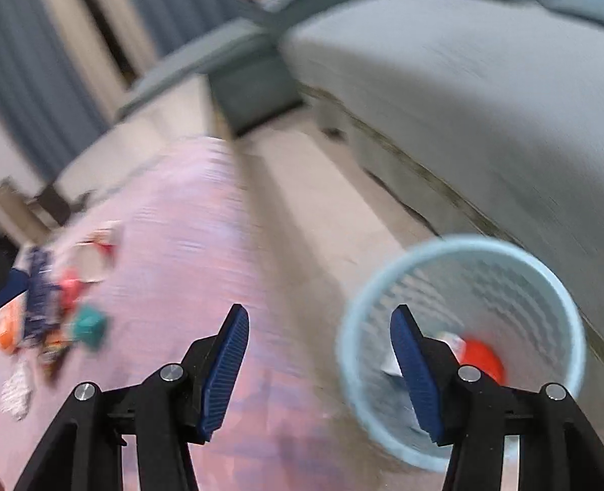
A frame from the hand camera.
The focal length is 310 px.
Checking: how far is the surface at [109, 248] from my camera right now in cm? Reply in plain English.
33.9 centimeters from the camera.
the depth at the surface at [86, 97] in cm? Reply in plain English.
I'd estimate 169.5 centimeters.
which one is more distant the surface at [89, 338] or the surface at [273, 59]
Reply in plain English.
the surface at [273, 59]
